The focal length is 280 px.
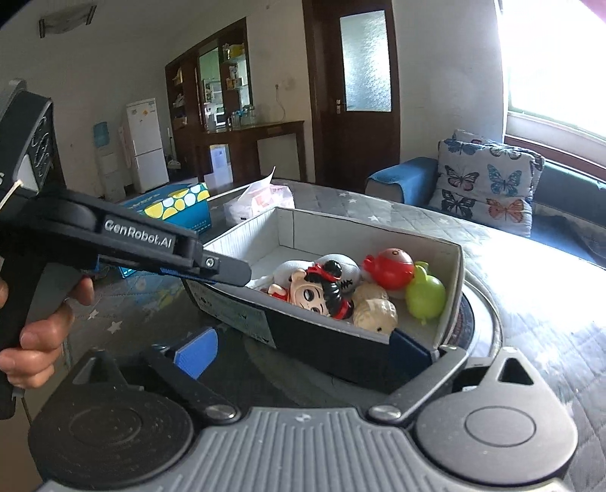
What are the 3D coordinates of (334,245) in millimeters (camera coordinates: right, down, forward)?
(45, -25, 405)

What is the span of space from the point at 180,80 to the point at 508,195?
4.549 metres

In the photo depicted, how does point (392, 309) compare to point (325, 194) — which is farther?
point (325, 194)

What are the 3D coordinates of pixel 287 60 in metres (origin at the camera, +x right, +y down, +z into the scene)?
(-0.143, -1.904, 2.164)

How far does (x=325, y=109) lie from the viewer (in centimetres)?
232.8

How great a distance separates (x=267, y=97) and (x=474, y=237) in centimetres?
271.5

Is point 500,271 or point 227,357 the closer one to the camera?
point 227,357

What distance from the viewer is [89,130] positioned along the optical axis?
9.602ft

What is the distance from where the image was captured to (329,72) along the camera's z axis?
2.181 m

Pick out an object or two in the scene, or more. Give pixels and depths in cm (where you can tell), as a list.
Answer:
- box (453,288): 25.0 cm
- doll (322,293): 26.7 cm
- round dark glass disc (489,318)

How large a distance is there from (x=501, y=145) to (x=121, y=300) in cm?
187.7

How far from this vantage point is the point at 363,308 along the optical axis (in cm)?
26.6

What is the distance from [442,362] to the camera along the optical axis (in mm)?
78

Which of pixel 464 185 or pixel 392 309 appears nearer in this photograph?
pixel 392 309

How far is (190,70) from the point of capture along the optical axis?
3.279 m

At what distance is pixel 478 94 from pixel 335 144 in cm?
140.9

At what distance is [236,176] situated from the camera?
126.60 inches

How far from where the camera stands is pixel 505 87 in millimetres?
1211
